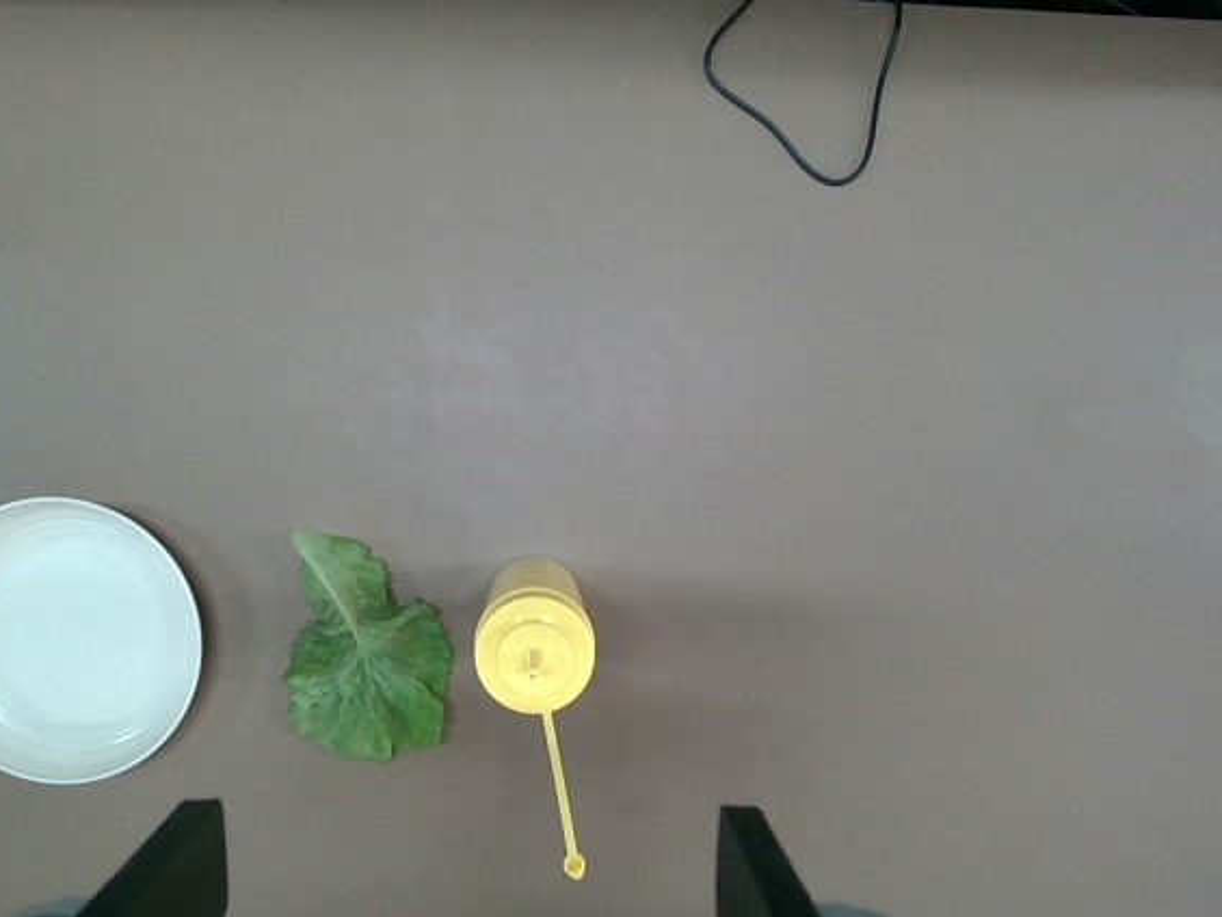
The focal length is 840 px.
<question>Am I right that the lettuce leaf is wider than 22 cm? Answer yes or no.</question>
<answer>no</answer>
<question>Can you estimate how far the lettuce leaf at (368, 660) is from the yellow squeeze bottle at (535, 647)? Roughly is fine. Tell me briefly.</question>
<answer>20 cm or so.</answer>
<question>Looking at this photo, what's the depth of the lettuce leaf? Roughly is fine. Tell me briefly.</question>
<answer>About 57 cm from the camera.</answer>
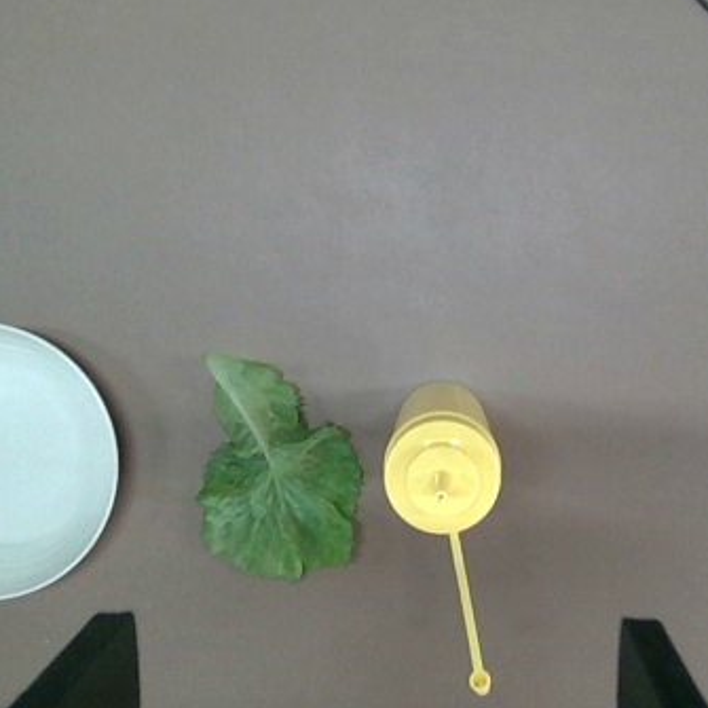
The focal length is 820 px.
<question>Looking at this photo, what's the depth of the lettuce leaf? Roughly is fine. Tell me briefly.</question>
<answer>About 57 cm from the camera.</answer>
